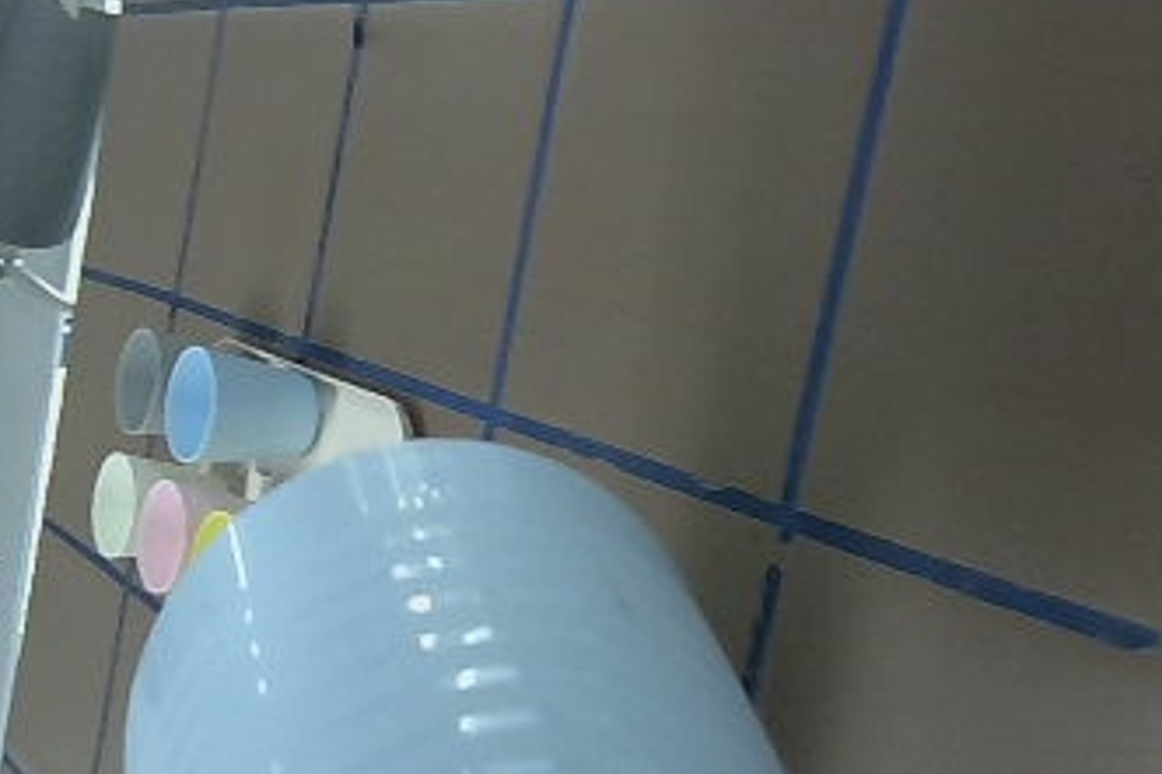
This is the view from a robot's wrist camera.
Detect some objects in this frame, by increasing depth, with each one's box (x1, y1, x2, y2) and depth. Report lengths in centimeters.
- white cup rack: [214, 336, 410, 501], 103.9 cm
- pink cup: [136, 480, 242, 595], 106.9 cm

